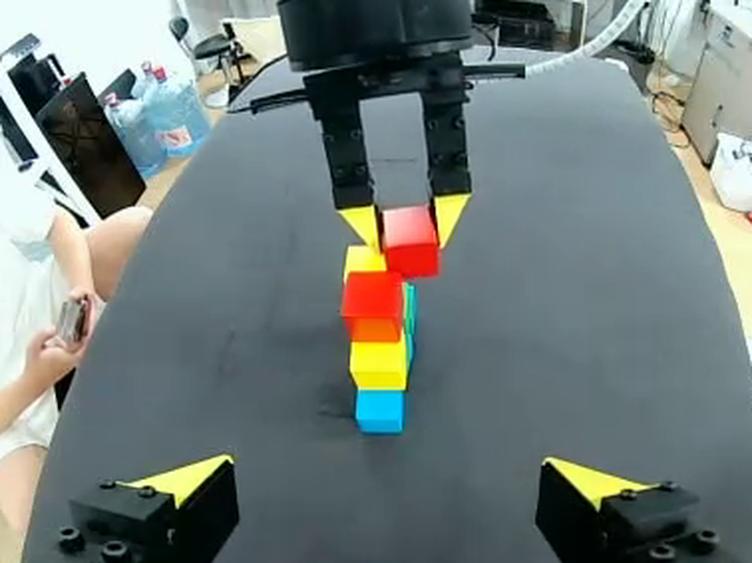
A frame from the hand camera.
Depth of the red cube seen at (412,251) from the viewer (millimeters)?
234 mm

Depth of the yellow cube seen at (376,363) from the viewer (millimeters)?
238 mm

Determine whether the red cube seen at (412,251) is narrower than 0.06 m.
yes

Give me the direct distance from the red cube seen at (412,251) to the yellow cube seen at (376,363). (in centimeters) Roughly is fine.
7 cm

